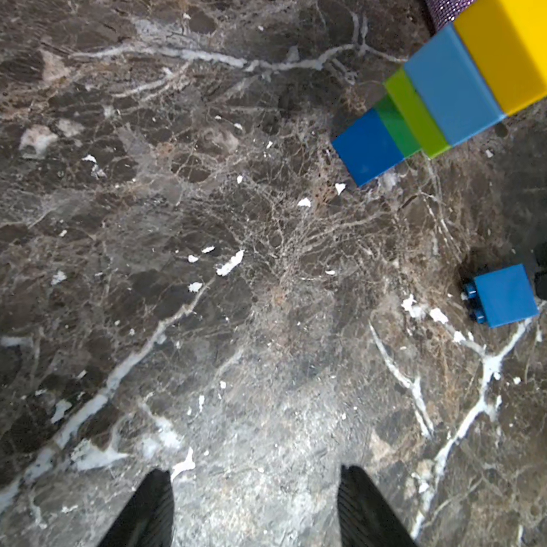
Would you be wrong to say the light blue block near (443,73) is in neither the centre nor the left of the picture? no
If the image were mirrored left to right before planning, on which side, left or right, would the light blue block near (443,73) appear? left
